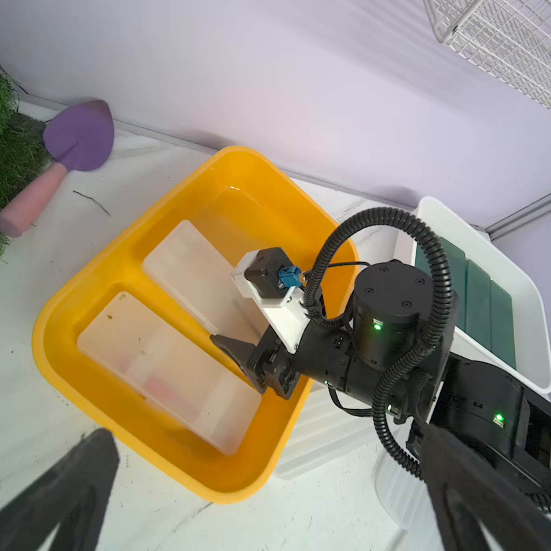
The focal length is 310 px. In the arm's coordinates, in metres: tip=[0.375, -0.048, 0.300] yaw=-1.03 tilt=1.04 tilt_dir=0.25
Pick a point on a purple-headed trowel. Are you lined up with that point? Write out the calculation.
Purple-headed trowel: at (80, 133)
Going straight down, the gripper lands at: (166, 450)
Gap right in the picture ≈ -0.154 m
Gap up in the picture ≈ 0.335 m
Picture right, in the arm's axes = (cos(yaw), sin(yaw)) = (cos(-1.03), sin(-1.03)) = (0.515, -0.857)
Picture up, in the arm's axes = (-sin(yaw), cos(yaw)) = (0.857, 0.515)
Move = gap right * picture right + gap up * picture up = -0.154 * (0.515, -0.857) + 0.335 * (0.857, 0.515) = (0.208, 0.305) m
New position = tip + move = (0.375, -0.048) + (0.208, 0.305) = (0.583, 0.257) m
Distance to move = sqrt(0.208^2 + 0.305^2) = 0.369 m
Lined up (within 0.02 m)? 0.369 >= 0.02, so no
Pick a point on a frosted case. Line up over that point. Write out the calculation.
Frosted case: at (193, 277)
Going straight down, the gripper lands at: (166, 450)
Gap right in the picture ≈ 0.008 m
Gap up in the picture ≈ 0.170 m
Picture right, in the arm's axes = (cos(yaw), sin(yaw)) = (cos(-1.03), sin(-1.03)) = (0.515, -0.857)
Picture up, in the arm's axes = (-sin(yaw), cos(yaw)) = (0.857, 0.515)
Move = gap right * picture right + gap up * picture up = 0.008 * (0.515, -0.857) + 0.170 * (0.857, 0.515) = (0.150, 0.081) m
New position = tip + move = (0.375, -0.048) + (0.150, 0.081) = (0.525, 0.033) m
Distance to move = sqrt(0.150^2 + 0.081^2) = 0.170 m
Lined up before moving (within 0.02 m)? 0.170 >= 0.02, so no
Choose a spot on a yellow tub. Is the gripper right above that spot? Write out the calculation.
Yellow tub: at (80, 295)
Going straight down, the gripper lands at: (166, 450)
Gap right in the picture ≈ -0.098 m
Gap up in the picture ≈ 0.123 m
Picture right, in the arm's axes = (cos(yaw), sin(yaw)) = (cos(-1.03), sin(-1.03)) = (0.515, -0.857)
Picture up, in the arm's axes = (-sin(yaw), cos(yaw)) = (0.857, 0.515)
Move = gap right * picture right + gap up * picture up = -0.098 * (0.515, -0.857) + 0.123 * (0.857, 0.515) = (0.055, 0.147) m
New position = tip + move = (0.375, -0.048) + (0.055, 0.147) = (0.430, 0.099) m
Distance to move = sqrt(0.055^2 + 0.147^2) = 0.157 m
Lined up (within 0.02 m)? 0.157 >= 0.02, so no
